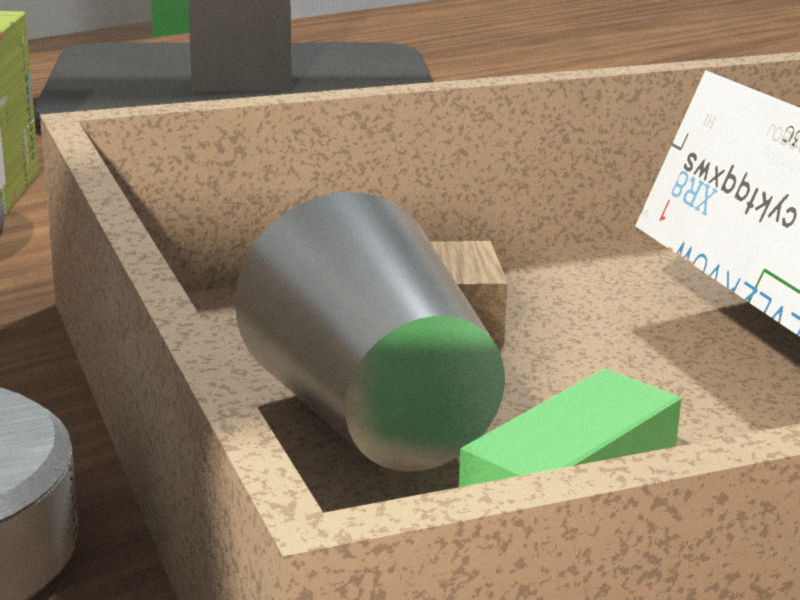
Can you tell how far the spot at (639, 167) is from the camera in centimeters?
61 centimeters
How far does the cup near (370, 330) lie from the point of view of this shot in centimeters?
40 centimeters
What depth would a depth sensor at the camera report for the spot at (505, 83) in centimeters?
57 centimeters
From where this photo was taken, how far away is the spot at (755, 528) in centimeters?
31 centimeters
How far is the spot at (214, 482) from me, looking through this camera in centimeters?
31 centimeters
Looking at this photo, would you say the spot at (763, 488) is nearer to the camera than the spot at (266, 383)? (Y/N)
Y
is the spot at (309, 84) closer than 60 centimeters to the camera
(Y/N)
N
what is distance between the spot at (309, 84) and the cup near (370, 330)
Report lengths in centimeters.
44 centimeters
